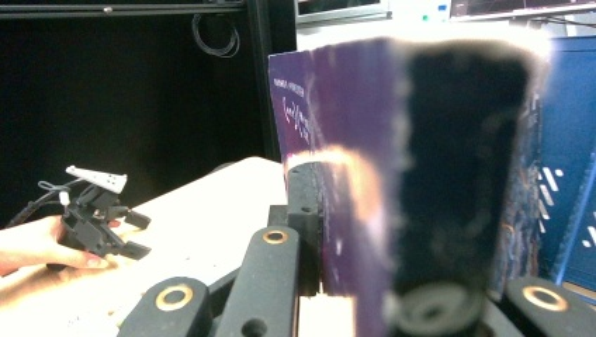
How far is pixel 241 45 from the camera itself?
1696 mm

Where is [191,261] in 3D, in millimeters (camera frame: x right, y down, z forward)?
(-157, 140, 456)

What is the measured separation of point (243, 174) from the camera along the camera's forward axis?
720mm

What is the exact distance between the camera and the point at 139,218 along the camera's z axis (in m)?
0.541

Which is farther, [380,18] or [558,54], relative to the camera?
[380,18]

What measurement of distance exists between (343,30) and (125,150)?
1.257 metres

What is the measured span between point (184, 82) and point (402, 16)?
1113 mm

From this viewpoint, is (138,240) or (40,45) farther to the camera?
(40,45)

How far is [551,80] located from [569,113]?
3.8 cm

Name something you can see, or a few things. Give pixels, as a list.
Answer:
- purple cover (338,141)

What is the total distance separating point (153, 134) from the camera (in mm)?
1517

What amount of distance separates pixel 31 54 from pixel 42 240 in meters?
1.025

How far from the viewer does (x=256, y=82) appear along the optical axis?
176.5cm

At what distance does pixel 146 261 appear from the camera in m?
0.463

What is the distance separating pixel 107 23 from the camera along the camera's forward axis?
124.0 cm

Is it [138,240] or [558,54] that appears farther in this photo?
[138,240]

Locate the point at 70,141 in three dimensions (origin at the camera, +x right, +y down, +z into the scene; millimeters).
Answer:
(-929, -112, 1247)

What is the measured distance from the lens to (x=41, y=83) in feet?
3.704
